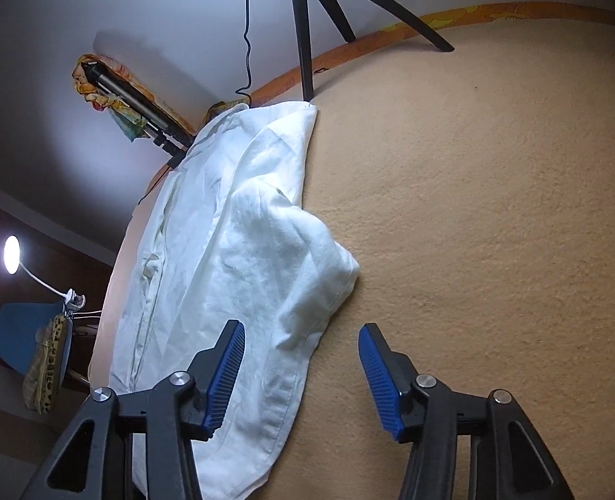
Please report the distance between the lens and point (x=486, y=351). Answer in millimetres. Estimated at 106mm.
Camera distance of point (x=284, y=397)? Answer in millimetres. Its depth is about 150mm.
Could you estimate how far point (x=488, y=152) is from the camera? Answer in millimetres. 143mm.
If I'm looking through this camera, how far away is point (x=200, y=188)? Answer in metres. Point (x=200, y=188) sits about 0.349m away.
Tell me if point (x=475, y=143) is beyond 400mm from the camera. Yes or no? no
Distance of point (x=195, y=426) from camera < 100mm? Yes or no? yes
